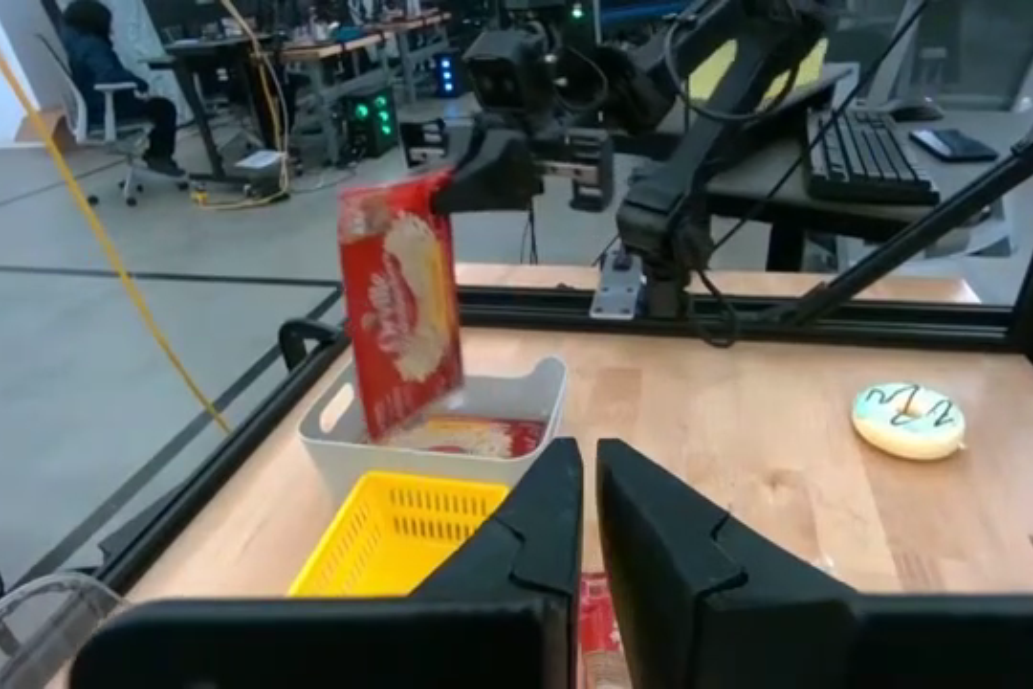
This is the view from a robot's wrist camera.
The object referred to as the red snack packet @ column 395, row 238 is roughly 16 cm long.
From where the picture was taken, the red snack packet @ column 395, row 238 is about 39 cm away.
